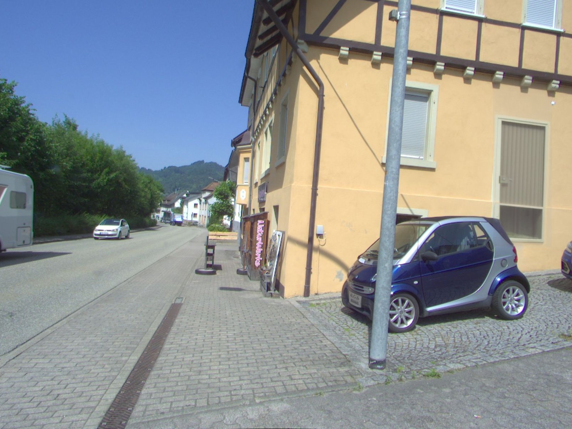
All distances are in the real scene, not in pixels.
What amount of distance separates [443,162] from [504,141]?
1560 millimetres

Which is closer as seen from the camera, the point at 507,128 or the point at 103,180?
the point at 507,128

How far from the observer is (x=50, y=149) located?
77.1 feet

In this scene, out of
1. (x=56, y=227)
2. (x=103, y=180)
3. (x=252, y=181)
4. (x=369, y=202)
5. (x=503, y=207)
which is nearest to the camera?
(x=369, y=202)

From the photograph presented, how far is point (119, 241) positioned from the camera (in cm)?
2200

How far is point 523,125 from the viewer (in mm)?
8521

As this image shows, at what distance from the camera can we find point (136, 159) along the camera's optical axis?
148ft

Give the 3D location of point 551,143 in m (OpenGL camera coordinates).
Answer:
(6.39, 1.63, -8.71)

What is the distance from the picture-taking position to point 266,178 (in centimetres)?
1187

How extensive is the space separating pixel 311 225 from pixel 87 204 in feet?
113

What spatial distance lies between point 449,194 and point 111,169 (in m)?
38.0

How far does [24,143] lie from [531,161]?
22671mm

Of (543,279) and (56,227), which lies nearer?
(543,279)

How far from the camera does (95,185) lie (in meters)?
35.9

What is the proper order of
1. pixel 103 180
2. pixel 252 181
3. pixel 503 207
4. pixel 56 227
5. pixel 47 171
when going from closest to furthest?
pixel 503 207 → pixel 252 181 → pixel 47 171 → pixel 56 227 → pixel 103 180

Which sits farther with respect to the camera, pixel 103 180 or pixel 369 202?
pixel 103 180

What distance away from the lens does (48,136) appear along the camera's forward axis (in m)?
26.3

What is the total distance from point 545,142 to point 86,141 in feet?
127

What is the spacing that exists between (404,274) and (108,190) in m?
43.3

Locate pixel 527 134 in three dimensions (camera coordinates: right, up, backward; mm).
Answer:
(5735, 1819, -8612)

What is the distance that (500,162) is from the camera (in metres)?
8.39

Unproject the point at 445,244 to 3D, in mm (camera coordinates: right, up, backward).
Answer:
(2836, -522, -6363)

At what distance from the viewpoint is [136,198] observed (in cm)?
4490
